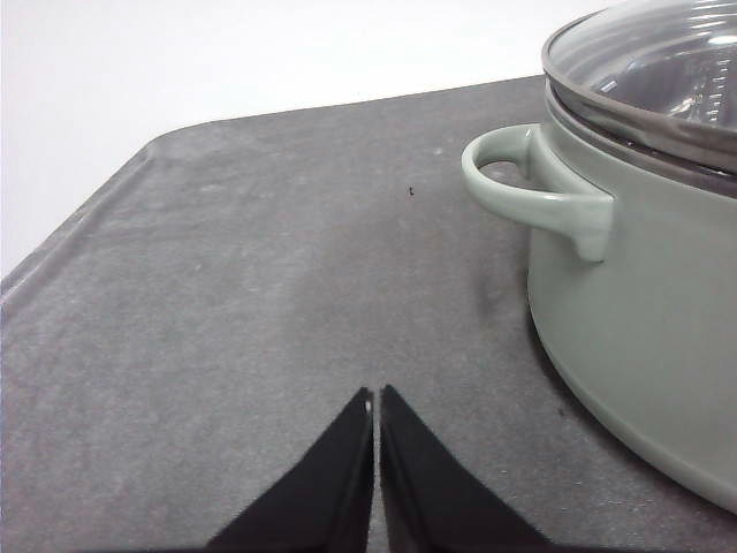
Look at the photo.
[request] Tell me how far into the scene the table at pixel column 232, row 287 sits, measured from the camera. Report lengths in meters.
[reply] 0.392 meters
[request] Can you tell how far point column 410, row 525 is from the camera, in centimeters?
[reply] 7.9 centimeters
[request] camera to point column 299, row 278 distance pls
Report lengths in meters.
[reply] 0.389 meters
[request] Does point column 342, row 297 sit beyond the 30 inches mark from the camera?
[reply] No
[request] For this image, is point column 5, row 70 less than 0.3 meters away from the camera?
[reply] No
